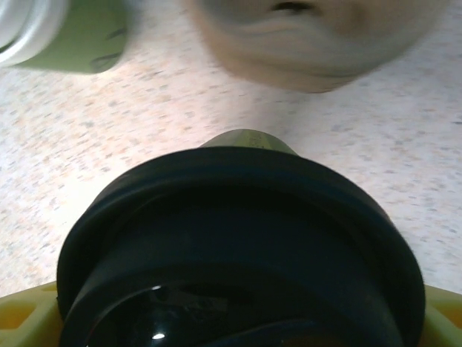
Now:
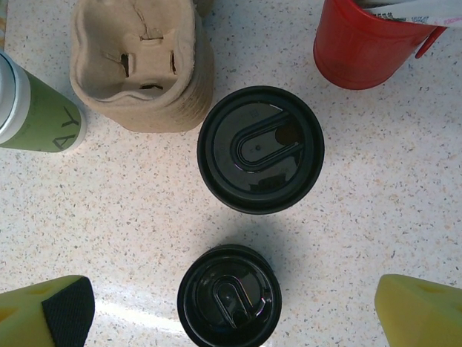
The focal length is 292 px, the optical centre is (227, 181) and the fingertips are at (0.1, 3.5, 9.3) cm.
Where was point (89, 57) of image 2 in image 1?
out of view
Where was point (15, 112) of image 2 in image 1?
[45, 17]
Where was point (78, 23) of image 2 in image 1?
out of view
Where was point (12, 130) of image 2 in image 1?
[39, 44]
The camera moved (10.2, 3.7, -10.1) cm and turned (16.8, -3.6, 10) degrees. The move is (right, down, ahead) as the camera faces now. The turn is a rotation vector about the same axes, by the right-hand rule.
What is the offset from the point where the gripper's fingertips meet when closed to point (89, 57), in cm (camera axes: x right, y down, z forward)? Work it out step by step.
Same point in image 1: out of view, so can't triangulate
Estimated depth ≈ 23.2 cm
Right of the camera ≈ -11.2 cm
Down from the camera ≈ -10.0 cm
Offset = (right, down, depth) - fingertips = (-11.2, -10.0, 23.2) - (0.1, 3.5, 9.3) = (-11.3, -13.5, 13.9) cm
Would closing now pinch that exact spot? no
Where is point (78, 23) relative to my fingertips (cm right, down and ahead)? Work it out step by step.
Same point in image 1: out of view, so can't triangulate
Estimated depth ≈ 23.0 cm
Right of the camera ≈ -11.9 cm
Down from the camera ≈ -12.6 cm
Offset = (right, down, depth) - fingertips = (-11.9, -12.6, 23.0) - (0.1, 3.5, 9.3) = (-12.0, -16.1, 13.7) cm
Would closing now pinch that exact spot? no
